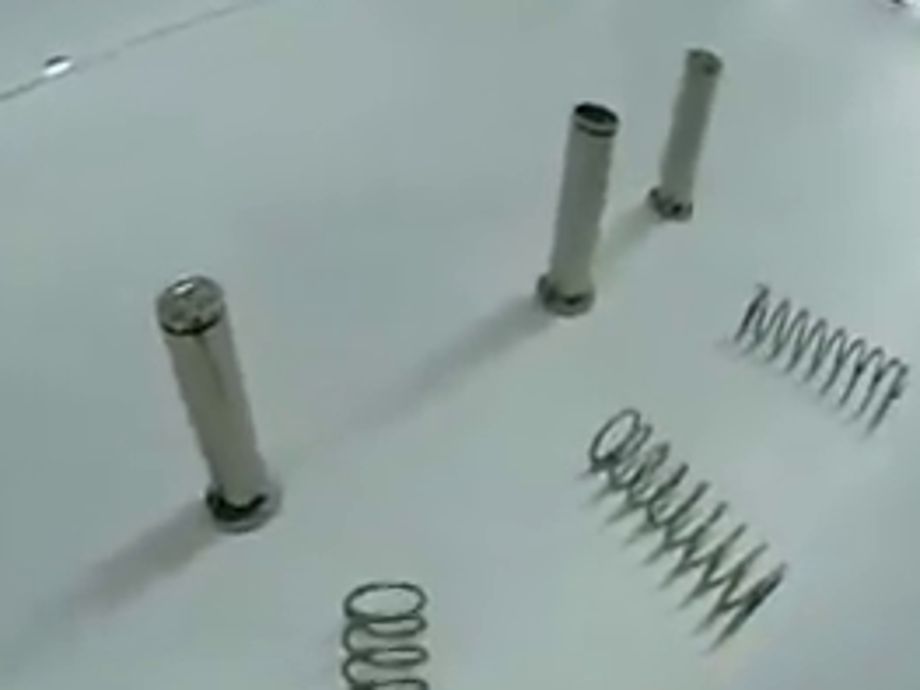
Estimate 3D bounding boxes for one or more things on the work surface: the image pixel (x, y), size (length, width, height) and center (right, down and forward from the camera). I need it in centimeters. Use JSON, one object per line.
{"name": "metal cylindrical rod", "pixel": [194, 320], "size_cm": [1.2, 1.1, 5.9], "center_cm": [-4.4, 1.5, 13.2]}

